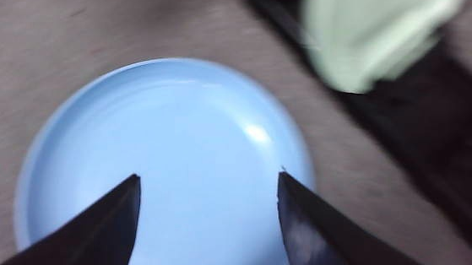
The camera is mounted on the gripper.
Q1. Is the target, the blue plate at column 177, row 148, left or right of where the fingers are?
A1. Left

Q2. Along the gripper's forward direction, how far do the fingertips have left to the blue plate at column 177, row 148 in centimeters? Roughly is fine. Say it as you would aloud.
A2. Sixteen centimetres

